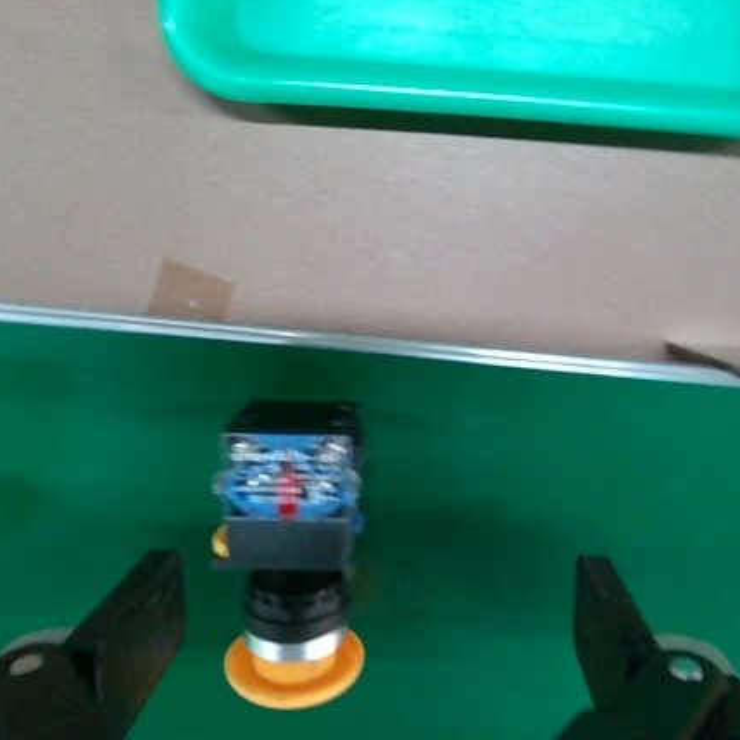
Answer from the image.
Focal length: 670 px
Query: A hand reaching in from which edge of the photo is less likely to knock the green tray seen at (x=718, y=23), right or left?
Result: Left.
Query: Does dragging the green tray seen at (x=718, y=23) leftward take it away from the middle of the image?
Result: No.
